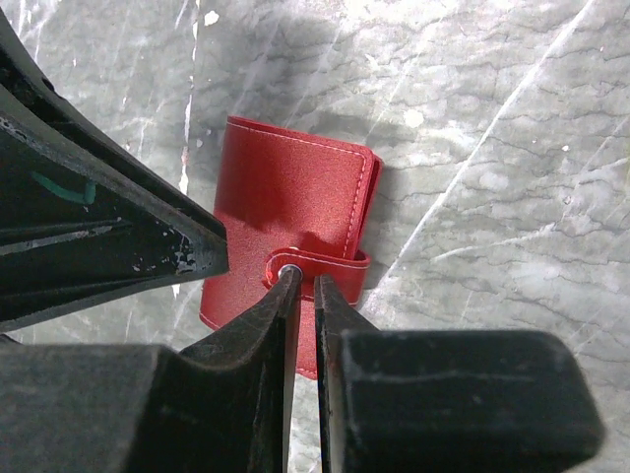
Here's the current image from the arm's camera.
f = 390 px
[INFO] measured fingertip distance to the red card holder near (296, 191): 0.03 m
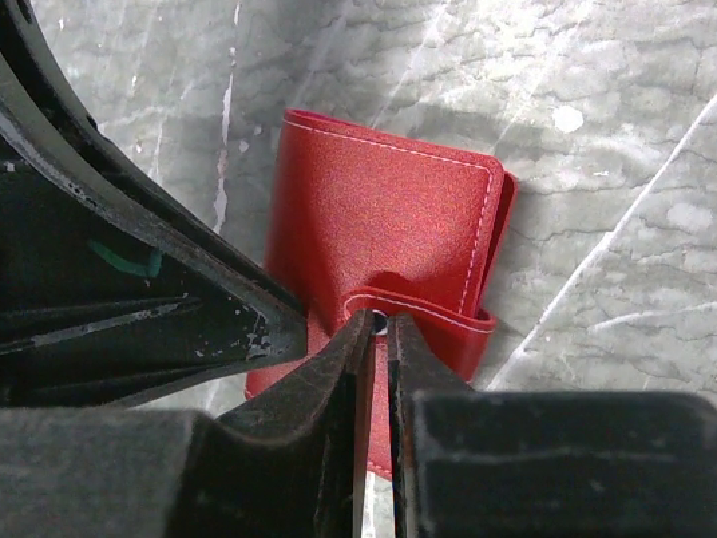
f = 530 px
[INFO] measured fingertip distance to the red card holder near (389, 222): 0.03 m
